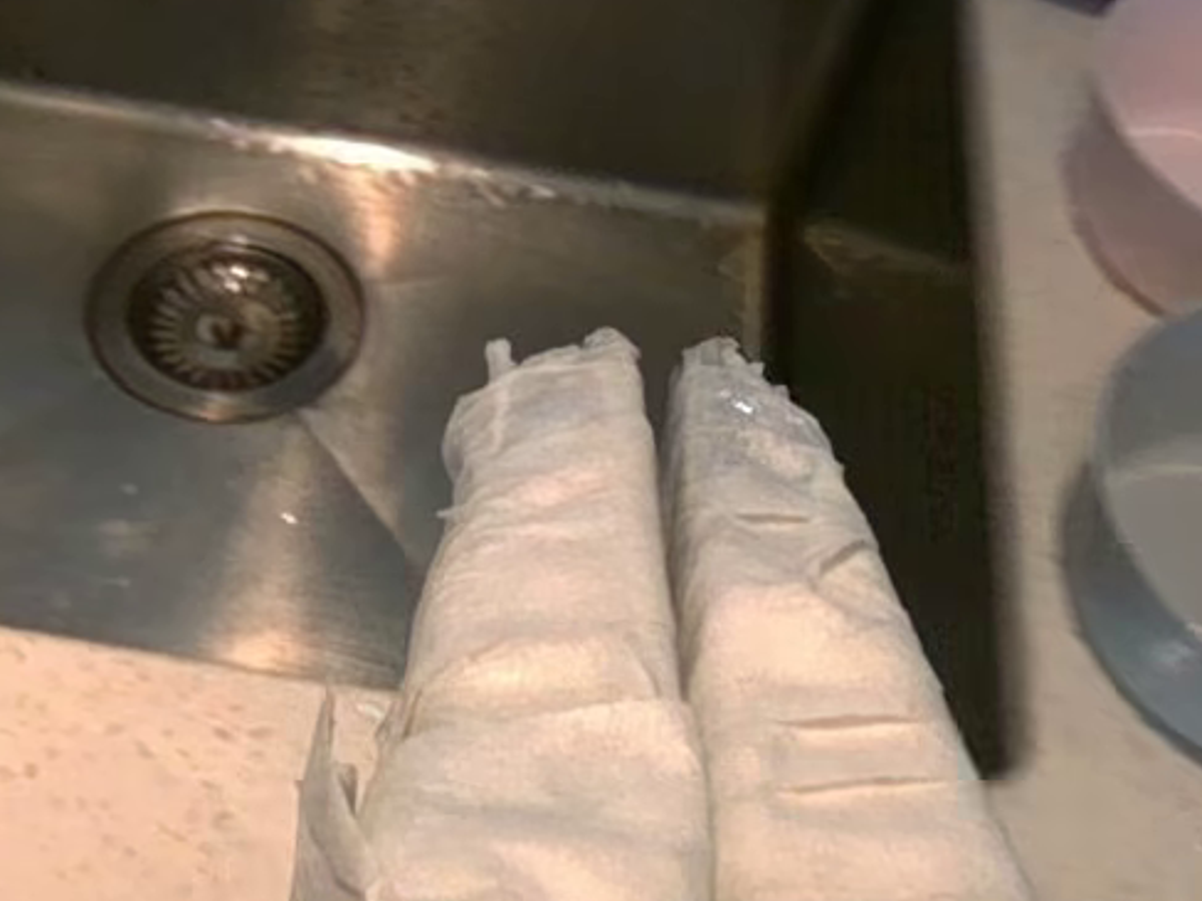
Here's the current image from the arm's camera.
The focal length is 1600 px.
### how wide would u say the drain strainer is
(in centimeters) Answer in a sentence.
It measures about 12.0 centimeters.

